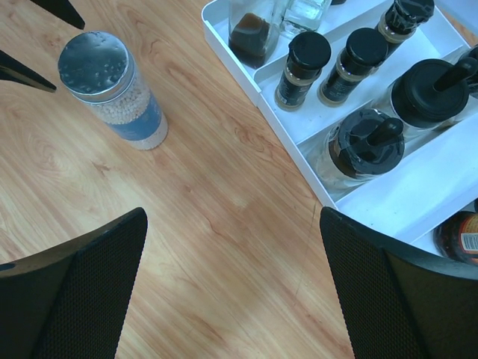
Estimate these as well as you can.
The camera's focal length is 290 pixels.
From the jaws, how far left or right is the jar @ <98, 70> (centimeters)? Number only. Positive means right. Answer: -10.6
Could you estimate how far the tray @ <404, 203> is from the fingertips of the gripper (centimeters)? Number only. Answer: 29.7
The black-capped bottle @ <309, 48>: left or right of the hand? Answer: right
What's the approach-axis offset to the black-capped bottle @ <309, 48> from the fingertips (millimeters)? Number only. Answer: 194
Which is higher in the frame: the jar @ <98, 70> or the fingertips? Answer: the jar @ <98, 70>
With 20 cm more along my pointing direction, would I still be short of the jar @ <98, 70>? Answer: no
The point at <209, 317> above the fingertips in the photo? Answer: no
